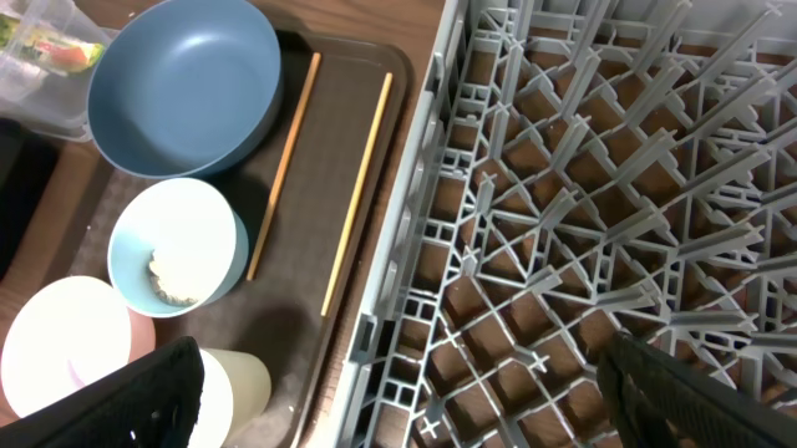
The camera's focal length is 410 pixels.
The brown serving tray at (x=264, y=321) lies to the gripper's left.
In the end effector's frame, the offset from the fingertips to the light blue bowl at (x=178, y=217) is 20.3 centimeters to the left, 8.0 centimeters down and 27.0 centimeters forward.
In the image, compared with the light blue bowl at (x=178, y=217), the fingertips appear lower.
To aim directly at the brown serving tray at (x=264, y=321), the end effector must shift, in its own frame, down.
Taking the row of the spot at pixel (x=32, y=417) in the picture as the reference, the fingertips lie above it.
